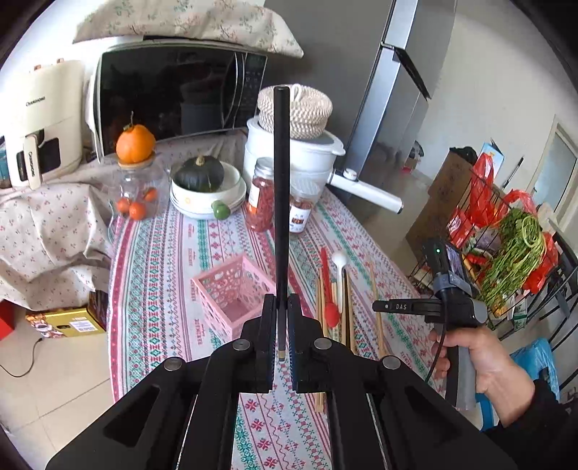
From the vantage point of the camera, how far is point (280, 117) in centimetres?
7.3

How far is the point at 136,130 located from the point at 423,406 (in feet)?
1.58

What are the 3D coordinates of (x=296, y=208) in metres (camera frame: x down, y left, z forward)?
(-0.067, -0.027, 0.421)

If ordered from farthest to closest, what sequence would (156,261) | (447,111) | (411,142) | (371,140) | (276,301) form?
(447,111) > (411,142) > (371,140) > (156,261) > (276,301)

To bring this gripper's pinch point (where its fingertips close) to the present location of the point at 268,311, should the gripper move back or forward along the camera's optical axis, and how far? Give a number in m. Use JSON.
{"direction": "back", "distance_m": 0.021}

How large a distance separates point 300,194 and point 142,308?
1.095ft

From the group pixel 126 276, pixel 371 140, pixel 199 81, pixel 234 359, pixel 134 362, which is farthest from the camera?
pixel 371 140

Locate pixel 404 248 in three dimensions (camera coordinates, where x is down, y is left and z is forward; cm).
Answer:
(3.0, -71.6, 116.0)

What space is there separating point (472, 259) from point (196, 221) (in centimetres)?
63.0

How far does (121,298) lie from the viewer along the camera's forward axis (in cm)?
27.8

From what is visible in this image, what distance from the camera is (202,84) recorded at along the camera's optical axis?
1.376 ft

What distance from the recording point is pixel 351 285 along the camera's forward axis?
0.42 meters

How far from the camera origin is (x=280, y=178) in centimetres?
8.7

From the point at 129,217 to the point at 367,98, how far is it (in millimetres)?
704

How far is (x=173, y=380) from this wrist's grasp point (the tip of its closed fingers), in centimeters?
8.1

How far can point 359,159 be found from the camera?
63.2 centimetres

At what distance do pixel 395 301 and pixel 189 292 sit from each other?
30.7 cm

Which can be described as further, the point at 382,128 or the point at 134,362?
the point at 382,128

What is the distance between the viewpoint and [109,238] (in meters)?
0.44

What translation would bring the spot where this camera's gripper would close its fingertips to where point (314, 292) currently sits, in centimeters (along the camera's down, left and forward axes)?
(5.3, -5.8, 25.8)

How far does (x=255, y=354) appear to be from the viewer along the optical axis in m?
0.08

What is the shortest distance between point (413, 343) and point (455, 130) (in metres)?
2.98

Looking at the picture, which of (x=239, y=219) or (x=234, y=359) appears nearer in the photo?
(x=234, y=359)

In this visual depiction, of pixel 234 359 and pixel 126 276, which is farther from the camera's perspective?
pixel 126 276

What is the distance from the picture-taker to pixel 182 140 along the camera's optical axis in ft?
1.70

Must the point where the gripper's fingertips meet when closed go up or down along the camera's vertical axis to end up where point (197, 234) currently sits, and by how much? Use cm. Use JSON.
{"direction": "up", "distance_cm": 5.3}

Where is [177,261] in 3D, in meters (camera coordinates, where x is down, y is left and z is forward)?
(0.032, 0.186, 0.362)
